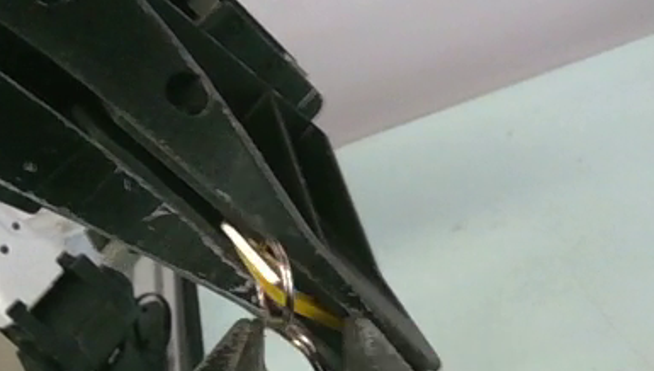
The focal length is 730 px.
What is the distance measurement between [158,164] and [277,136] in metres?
0.038

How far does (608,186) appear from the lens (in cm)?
62.4

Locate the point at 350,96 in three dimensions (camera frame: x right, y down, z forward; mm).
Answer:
(25, -98, 827)

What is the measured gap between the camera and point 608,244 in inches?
22.74

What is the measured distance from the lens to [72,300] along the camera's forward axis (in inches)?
19.28

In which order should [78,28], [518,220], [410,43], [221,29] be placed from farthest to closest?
[410,43], [518,220], [221,29], [78,28]

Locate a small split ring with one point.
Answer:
[308,368]

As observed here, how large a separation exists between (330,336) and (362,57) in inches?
26.30

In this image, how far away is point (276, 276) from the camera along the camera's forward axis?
153mm

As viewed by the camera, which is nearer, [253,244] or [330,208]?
[253,244]

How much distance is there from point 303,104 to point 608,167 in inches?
19.73

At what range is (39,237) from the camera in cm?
48.8

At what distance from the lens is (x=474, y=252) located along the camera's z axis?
61.0cm

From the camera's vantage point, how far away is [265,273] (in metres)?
0.153

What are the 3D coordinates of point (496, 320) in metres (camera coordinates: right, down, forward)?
(0.128, 0.103, 0.552)

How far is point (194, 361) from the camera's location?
0.365ft

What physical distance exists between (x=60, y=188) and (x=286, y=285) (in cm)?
5.1
